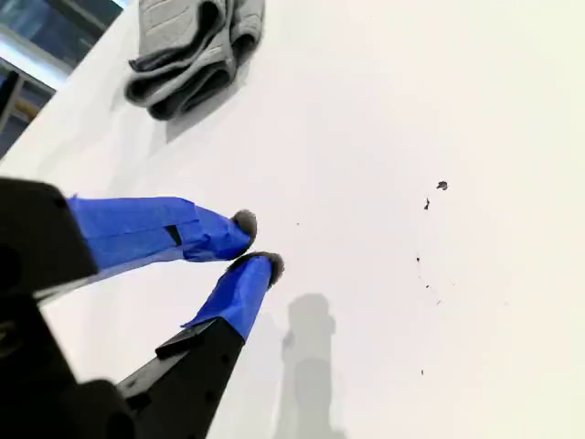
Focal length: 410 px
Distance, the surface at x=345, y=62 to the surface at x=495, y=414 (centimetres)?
15.1 centimetres.

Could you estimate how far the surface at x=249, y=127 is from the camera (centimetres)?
22.1 centimetres.

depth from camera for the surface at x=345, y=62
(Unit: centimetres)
19.1 centimetres.

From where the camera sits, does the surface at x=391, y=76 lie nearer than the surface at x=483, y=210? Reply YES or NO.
NO.

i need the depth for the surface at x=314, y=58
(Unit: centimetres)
20.8 centimetres.

